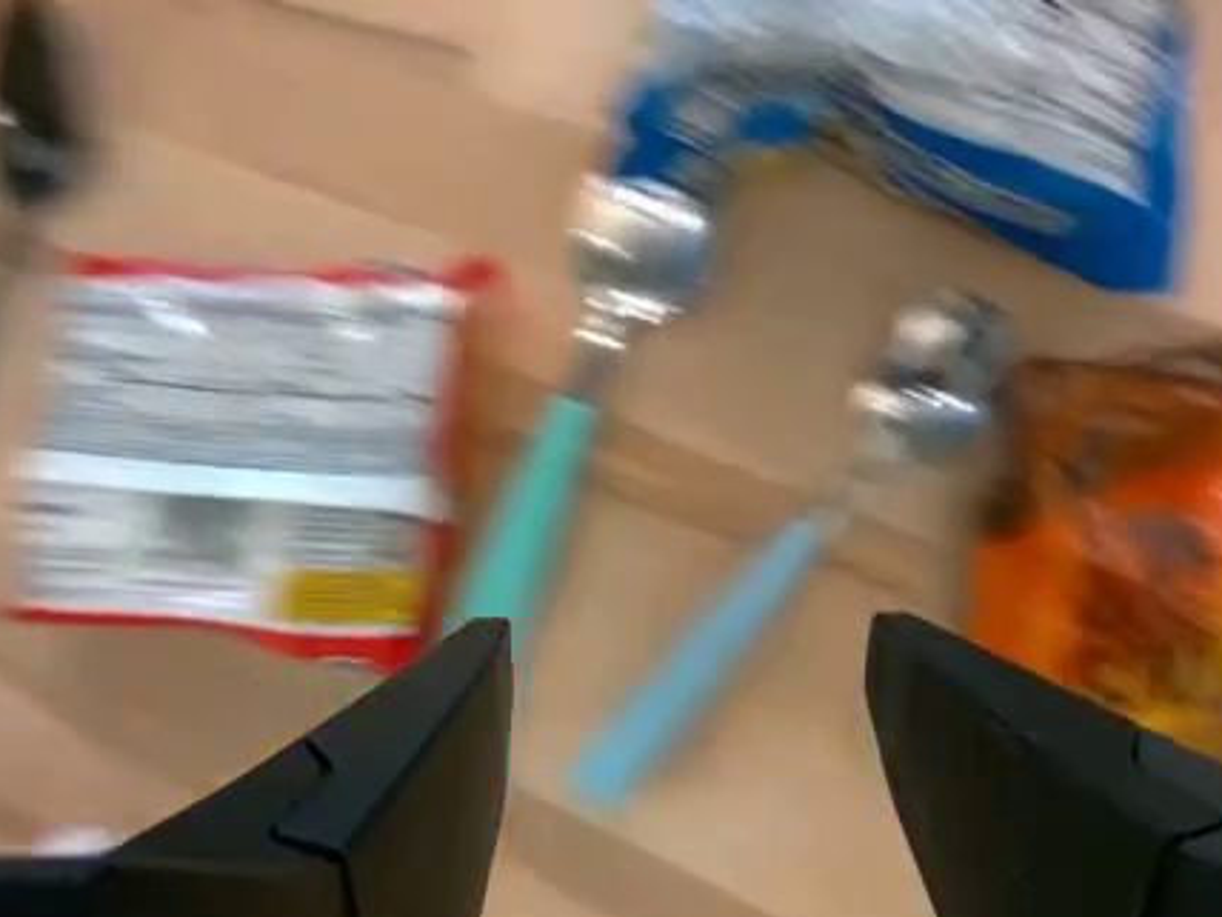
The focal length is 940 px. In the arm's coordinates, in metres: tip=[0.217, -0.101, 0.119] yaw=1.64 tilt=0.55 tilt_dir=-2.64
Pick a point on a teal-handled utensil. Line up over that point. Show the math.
Teal-handled utensil: at (920, 401)
Going straight down, the gripper lands at: (792, 651)
Error right in the picture ≈ 0.033 m
Error up in the picture ≈ 0.062 m
Picture right, in the arm's axes = (cos(yaw), sin(yaw)) = (cos(1.64), sin(1.64)) = (-0.069, 0.998)
Picture up, in the arm's axes = (-sin(yaw), cos(yaw)) = (-0.998, -0.069)
Move = error right * picture right + error up * picture up = 0.033 * (-0.069, 0.998) + 0.062 * (-0.998, -0.069) = (-0.064, 0.029) m
Goal = tip + move = (0.217, -0.101) + (-0.064, 0.029) = (0.153, -0.072) m
Distance to move = sqrt((-0.064)^2 + 0.029^2) = 0.070 m
Lined up before moving (within 0.02 m)? 0.070 >= 0.02, so no
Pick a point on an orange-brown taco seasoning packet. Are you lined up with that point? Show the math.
Orange-brown taco seasoning packet: at (1134, 569)
Going straight down, the gripper lands at: (792, 651)
Error right in the picture ≈ 0.075 m
Error up in the picture ≈ 0.018 m
Picture right, in the arm's axes = (cos(yaw), sin(yaw)) = (cos(1.64), sin(1.64)) = (-0.069, 0.998)
Picture up, in the arm's axes = (-sin(yaw), cos(yaw)) = (-0.998, -0.069)
Move = error right * picture right + error up * picture up = 0.075 * (-0.069, 0.998) + 0.018 * (-0.998, -0.069) = (-0.023, 0.074) m
Goal = tip + move = (0.217, -0.101) + (-0.023, 0.074) = (0.194, -0.027) m
Distance to move = sqrt((-0.023)^2 + 0.074^2) = 0.077 m
Lined up (within 0.02 m)? 0.077 >= 0.02, so no
